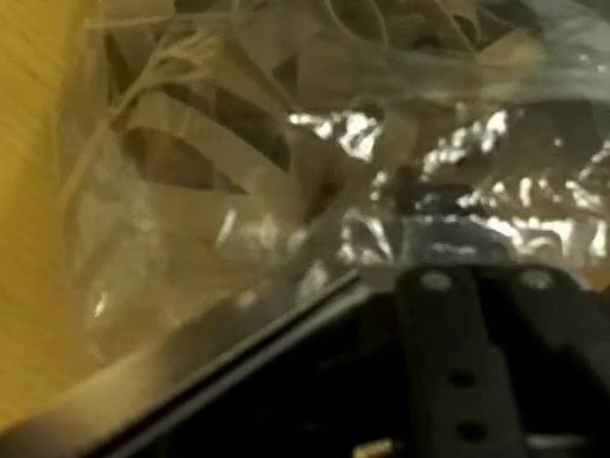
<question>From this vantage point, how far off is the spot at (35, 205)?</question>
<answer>0.37 m</answer>
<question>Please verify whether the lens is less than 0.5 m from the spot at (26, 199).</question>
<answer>yes</answer>
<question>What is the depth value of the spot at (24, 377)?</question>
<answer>0.42 m</answer>
